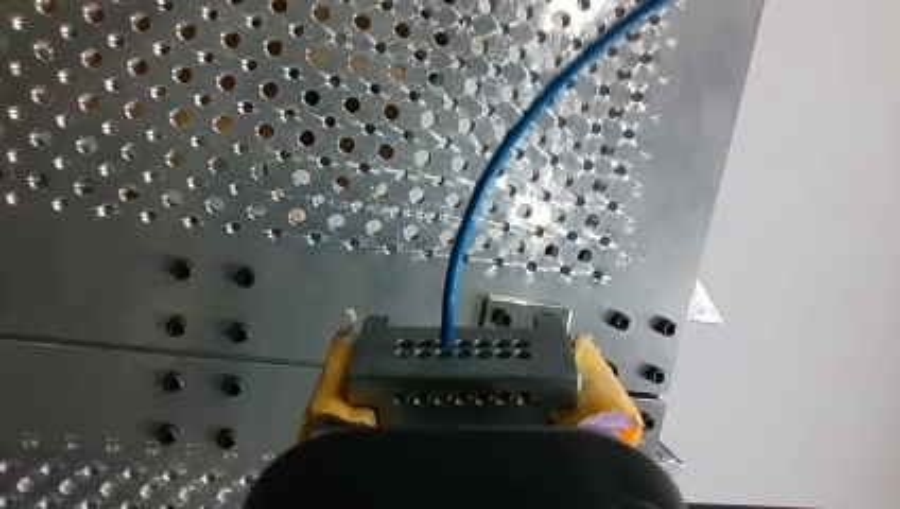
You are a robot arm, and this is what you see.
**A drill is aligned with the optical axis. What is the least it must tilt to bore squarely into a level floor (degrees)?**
15

